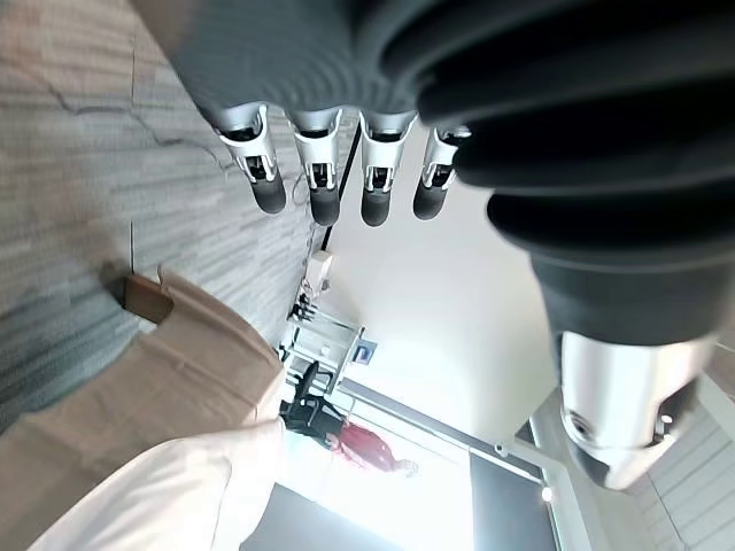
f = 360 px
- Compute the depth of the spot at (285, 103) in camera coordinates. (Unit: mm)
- 83 millimetres.
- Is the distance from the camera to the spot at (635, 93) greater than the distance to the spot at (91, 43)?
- No.
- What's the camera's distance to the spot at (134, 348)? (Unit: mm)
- 770 millimetres.
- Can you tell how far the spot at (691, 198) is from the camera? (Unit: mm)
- 57 millimetres.
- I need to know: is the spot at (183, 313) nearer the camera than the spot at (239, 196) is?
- Yes.
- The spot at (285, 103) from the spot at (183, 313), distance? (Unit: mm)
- 935 millimetres.
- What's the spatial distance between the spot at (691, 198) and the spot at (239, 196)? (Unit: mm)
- 1348 millimetres.
